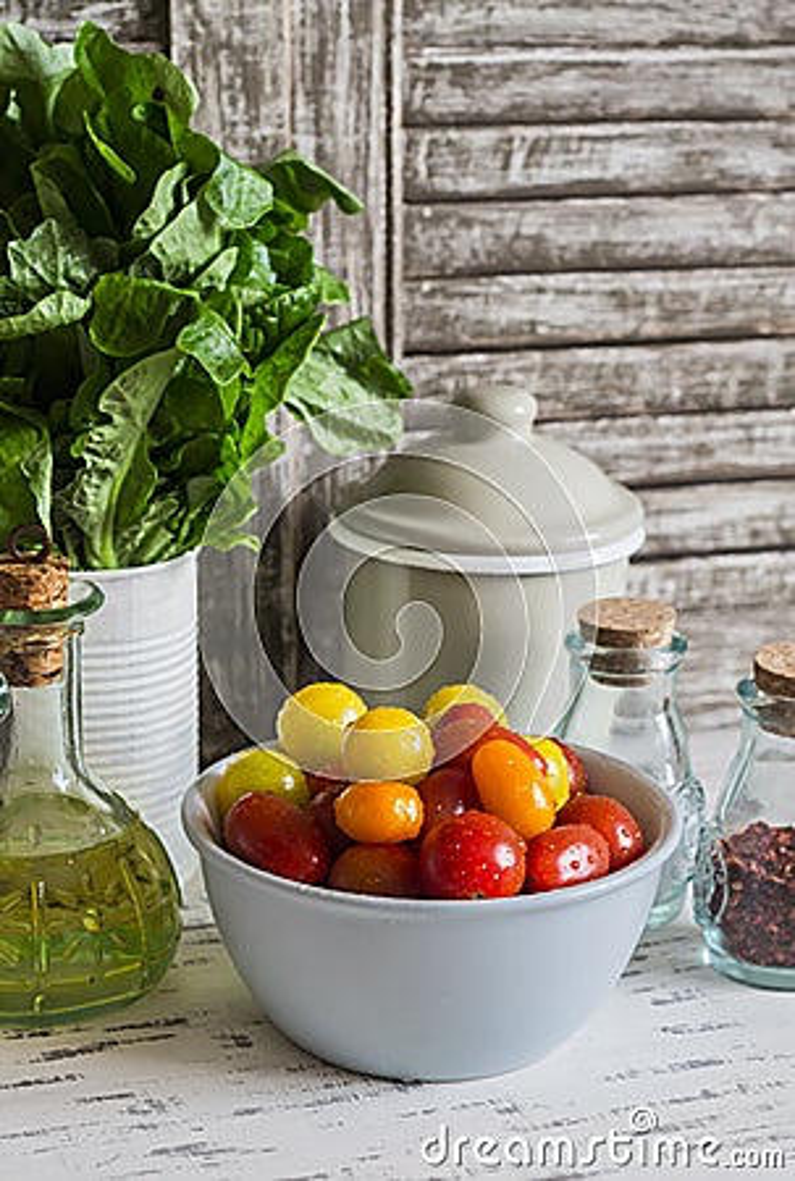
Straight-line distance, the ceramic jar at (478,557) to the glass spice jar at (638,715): 8.3 centimeters.
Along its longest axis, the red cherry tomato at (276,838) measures 3.5 centimeters.
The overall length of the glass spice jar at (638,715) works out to 11.2 centimeters.
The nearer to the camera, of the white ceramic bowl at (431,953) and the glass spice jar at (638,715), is the white ceramic bowl.
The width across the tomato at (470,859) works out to 3.1 centimeters.
